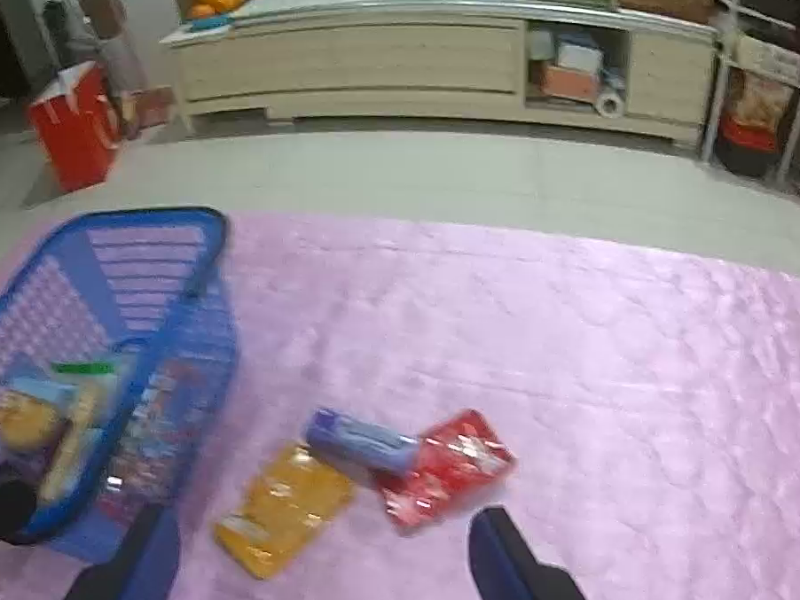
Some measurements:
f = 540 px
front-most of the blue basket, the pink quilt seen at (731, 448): The pink quilt.
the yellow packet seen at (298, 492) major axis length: 8.6 centimeters.
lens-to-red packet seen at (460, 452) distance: 35.3 centimeters.
